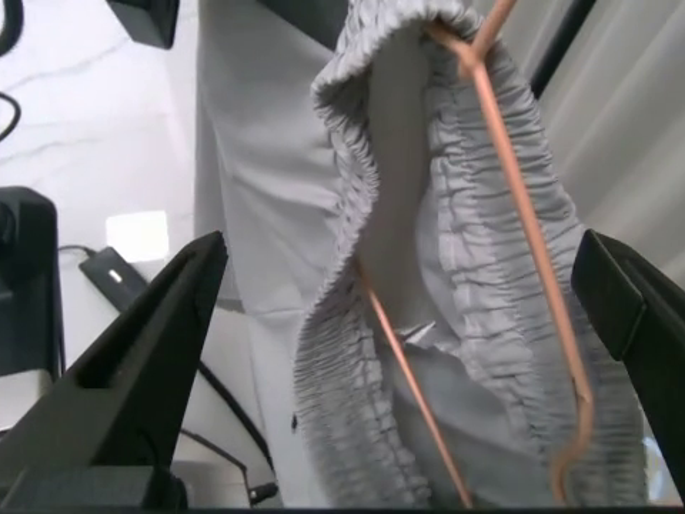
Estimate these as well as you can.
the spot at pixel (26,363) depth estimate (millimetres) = 418
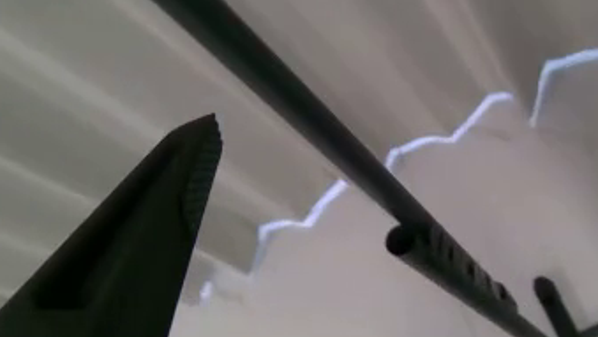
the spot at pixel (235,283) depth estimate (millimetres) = 1468
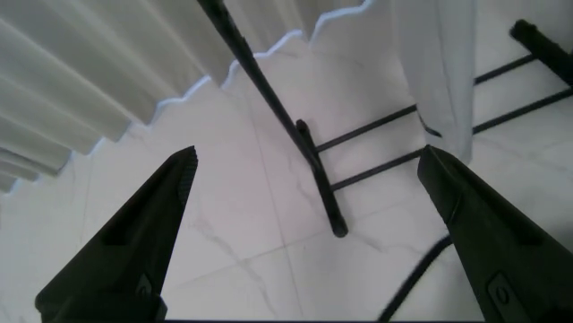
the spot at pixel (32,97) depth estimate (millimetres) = 1054
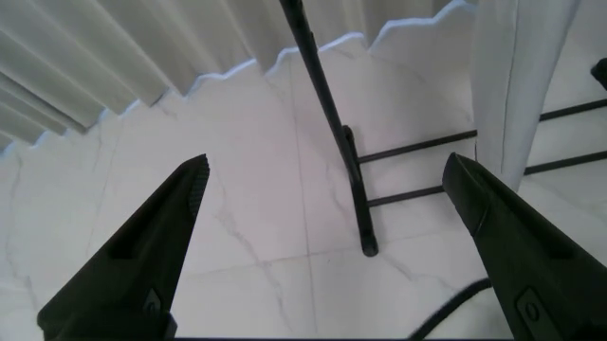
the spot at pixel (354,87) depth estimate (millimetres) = 1060
